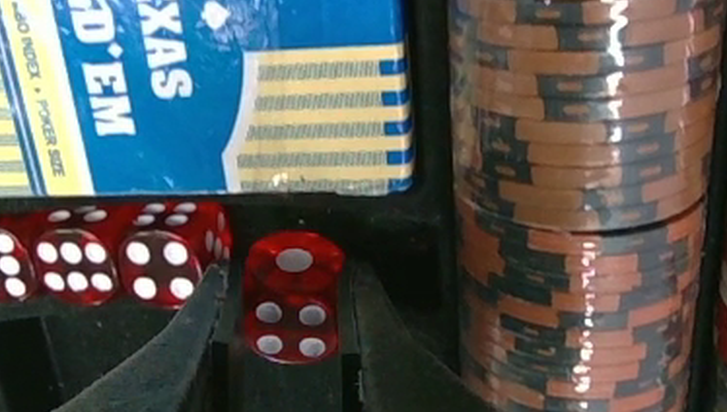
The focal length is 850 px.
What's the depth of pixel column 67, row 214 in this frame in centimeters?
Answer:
16.3 centimeters
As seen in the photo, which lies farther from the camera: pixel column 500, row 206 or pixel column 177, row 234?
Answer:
Pixel column 177, row 234
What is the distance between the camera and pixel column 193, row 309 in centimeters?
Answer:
11.4 centimeters
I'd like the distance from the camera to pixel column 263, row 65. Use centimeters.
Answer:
13.6 centimeters
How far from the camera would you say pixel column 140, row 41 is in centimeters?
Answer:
13.7 centimeters
